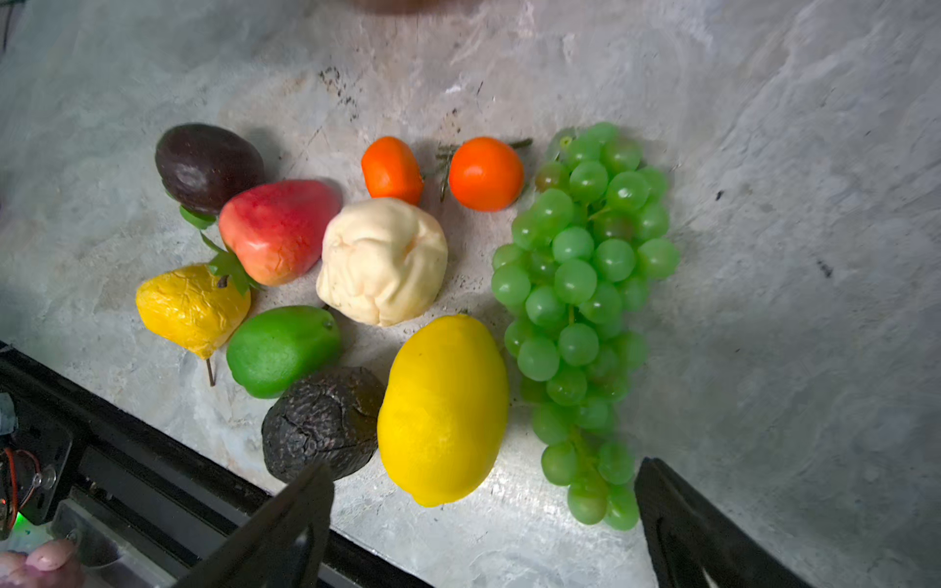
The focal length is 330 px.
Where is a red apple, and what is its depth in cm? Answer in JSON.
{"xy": [272, 221], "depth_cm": 19.9}
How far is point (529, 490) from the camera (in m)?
0.183
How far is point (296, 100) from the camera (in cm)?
26.6
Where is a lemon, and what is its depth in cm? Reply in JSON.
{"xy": [446, 405], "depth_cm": 14.4}
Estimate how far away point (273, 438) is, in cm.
16.5
